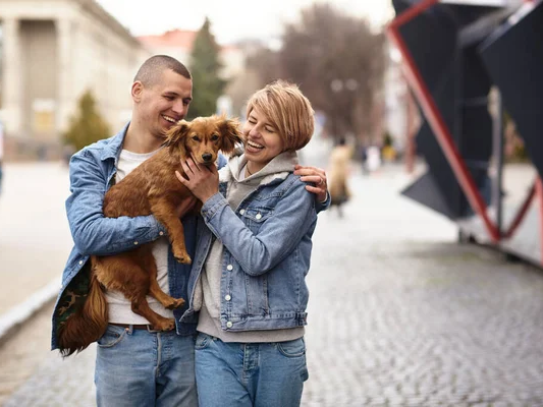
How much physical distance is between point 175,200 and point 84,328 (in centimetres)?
55

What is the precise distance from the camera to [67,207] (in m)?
3.34

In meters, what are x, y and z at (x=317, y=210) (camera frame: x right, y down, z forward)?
(0.16, 0.02, 3.30)

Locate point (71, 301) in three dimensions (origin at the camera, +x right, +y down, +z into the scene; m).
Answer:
(-0.69, 0.34, 3.26)

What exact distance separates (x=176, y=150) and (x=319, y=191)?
0.51 metres

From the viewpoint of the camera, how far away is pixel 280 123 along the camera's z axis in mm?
3125

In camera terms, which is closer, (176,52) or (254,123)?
(254,123)

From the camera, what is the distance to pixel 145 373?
10.7ft

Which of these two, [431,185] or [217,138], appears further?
[431,185]

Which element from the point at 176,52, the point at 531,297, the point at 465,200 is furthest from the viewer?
the point at 465,200

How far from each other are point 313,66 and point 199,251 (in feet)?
207

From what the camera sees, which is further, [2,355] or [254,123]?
[2,355]

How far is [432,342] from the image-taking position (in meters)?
8.09

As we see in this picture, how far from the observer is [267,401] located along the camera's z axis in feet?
10.4

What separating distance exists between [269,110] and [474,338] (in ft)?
18.4

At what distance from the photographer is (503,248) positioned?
530 inches

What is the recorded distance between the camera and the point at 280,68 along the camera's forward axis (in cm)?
6582

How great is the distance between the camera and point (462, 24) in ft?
49.0

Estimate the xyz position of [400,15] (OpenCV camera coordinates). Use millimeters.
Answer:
(2048, -2975, 14893)

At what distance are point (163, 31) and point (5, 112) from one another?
7795 cm

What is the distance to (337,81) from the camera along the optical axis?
6590cm

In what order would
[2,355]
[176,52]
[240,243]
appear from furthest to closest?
[2,355] > [176,52] > [240,243]

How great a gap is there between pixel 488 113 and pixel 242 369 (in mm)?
12211
